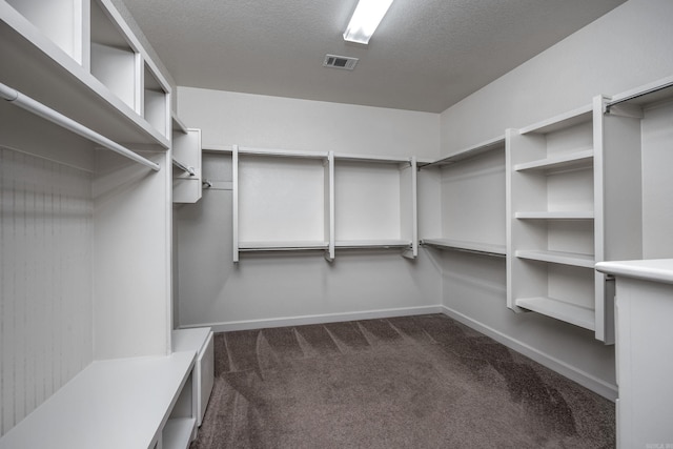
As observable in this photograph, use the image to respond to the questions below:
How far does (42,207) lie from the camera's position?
117 centimetres

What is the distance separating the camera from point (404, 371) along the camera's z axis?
2.12 metres

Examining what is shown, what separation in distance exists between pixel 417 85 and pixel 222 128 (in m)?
2.03

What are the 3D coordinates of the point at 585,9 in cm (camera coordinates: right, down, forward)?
(158, -136, 180)

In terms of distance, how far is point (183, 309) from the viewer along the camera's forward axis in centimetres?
283

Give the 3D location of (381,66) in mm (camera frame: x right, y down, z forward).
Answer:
(393, -1386, 2492)

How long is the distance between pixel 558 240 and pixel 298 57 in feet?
8.20

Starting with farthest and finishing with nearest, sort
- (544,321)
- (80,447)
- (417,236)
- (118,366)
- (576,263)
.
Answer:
(417,236)
(544,321)
(576,263)
(118,366)
(80,447)

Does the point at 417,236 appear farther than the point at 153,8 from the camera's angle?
Yes

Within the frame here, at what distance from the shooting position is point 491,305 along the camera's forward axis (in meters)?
2.76

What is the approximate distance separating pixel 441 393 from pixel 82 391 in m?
1.92

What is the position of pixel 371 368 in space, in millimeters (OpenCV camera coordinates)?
(270, 1103, 2172)

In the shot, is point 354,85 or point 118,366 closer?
point 118,366

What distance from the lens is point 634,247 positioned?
5.34 feet

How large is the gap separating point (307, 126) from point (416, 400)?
106 inches

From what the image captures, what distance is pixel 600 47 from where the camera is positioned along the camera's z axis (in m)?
1.86

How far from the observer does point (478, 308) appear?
9.57ft

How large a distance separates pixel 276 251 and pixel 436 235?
1941 millimetres

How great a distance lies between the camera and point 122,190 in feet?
4.92

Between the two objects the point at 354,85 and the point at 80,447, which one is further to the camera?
the point at 354,85

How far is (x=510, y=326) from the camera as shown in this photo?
2.55m

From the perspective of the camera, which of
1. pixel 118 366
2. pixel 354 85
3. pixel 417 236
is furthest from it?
pixel 417 236

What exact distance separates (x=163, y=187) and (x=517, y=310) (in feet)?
8.19
